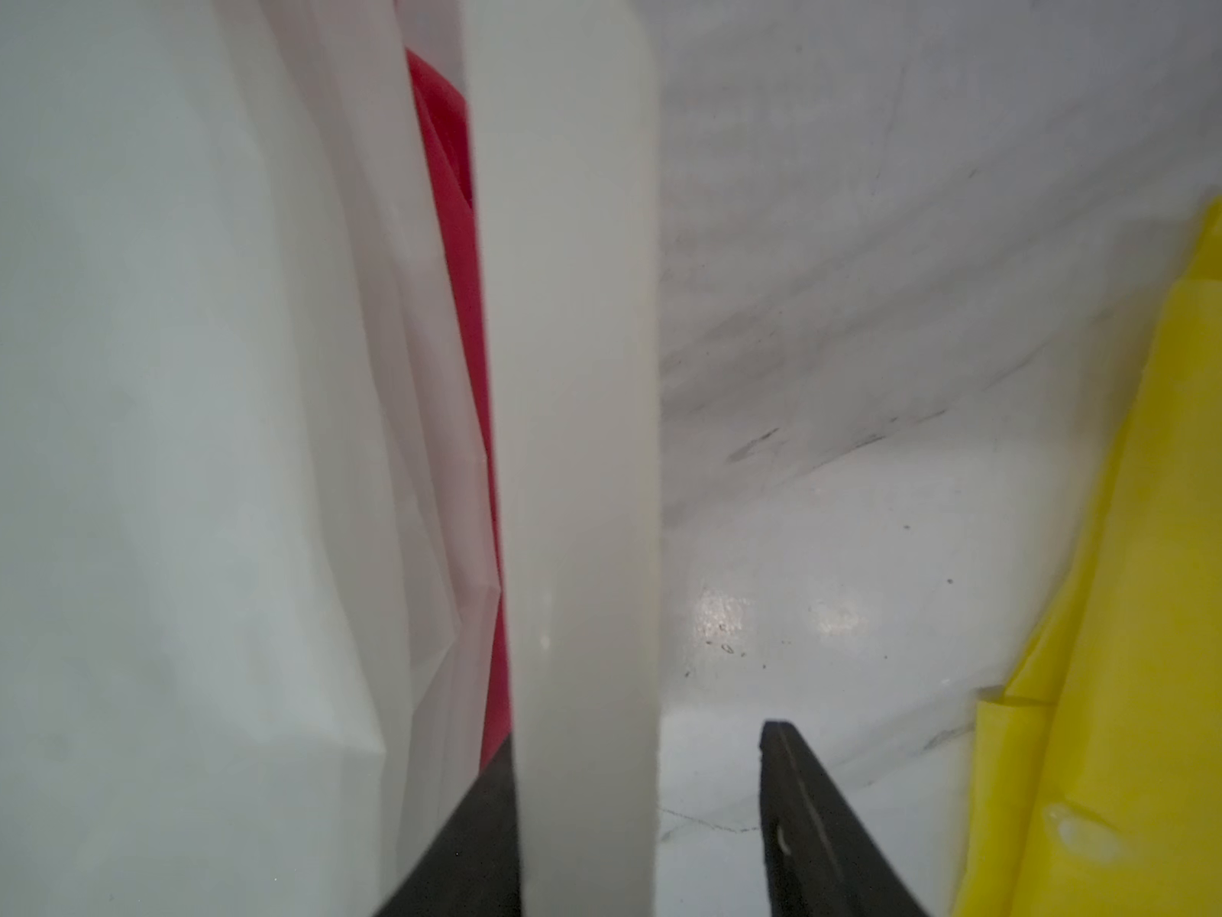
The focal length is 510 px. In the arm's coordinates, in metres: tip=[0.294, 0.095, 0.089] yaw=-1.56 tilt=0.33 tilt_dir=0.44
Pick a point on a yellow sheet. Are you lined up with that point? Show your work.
Yellow sheet: pixel (1190, 743)
Going straight down, the gripper lands at: (689, 590)
Offset right in the picture ~ 0.130 m
Offset up in the picture ~ -0.021 m
Picture right, in the arm's axes = (cos(yaw), sin(yaw)) = (cos(-1.56), sin(-1.56)) = (0.011, -1.000)
Picture up, in the arm's axes = (-sin(yaw), cos(yaw)) = (1.000, 0.011)
Move = offset right * picture right + offset up * picture up = 0.130 * (0.011, -1.000) + (-0.021) * (1.000, 0.011) = (-0.020, -0.130) m
New position = tip + move = (0.294, 0.095) + (-0.020, -0.130) = (0.274, -0.035) m
Length of the move = sqrt((-0.020)**2 + (-0.130)**2) = 0.132 m
Lined up (within 0.02 m)? 0.132 >= 0.02, so no
